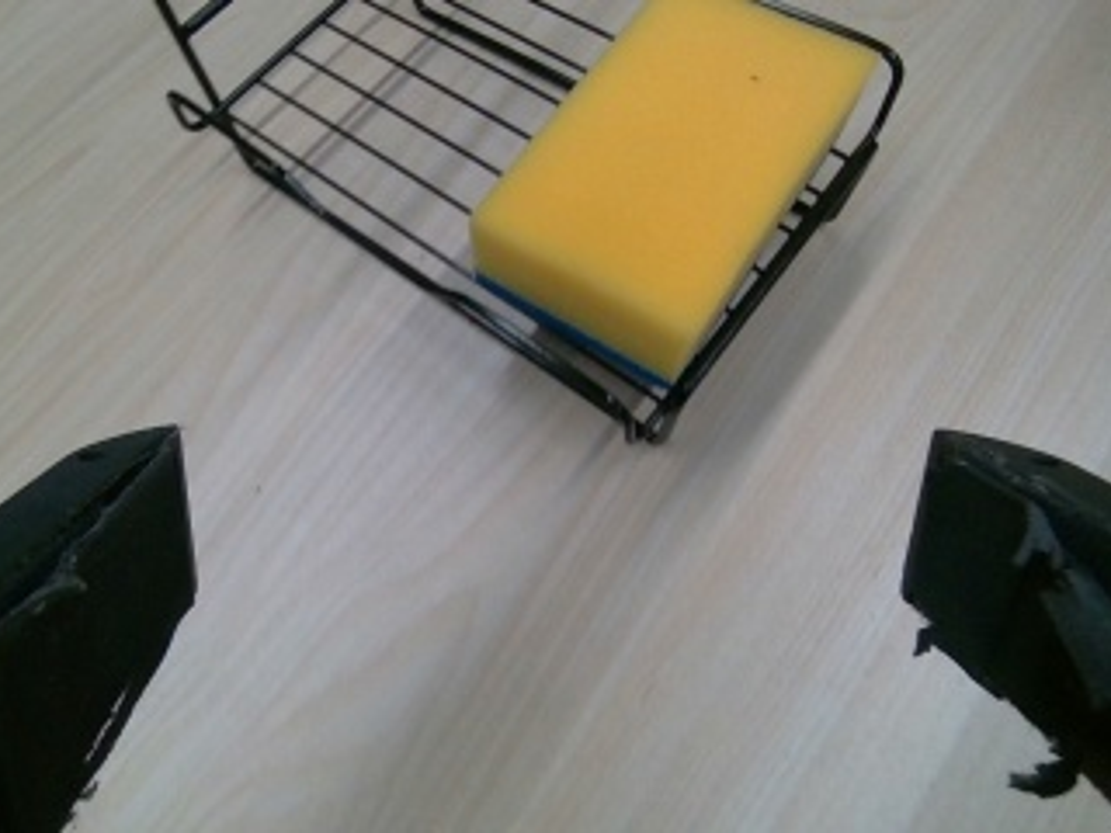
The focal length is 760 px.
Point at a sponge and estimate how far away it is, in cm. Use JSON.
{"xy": [671, 164], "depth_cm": 20.7}
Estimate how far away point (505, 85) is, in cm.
31.4
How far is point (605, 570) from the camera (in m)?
0.232
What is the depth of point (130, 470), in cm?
7.9
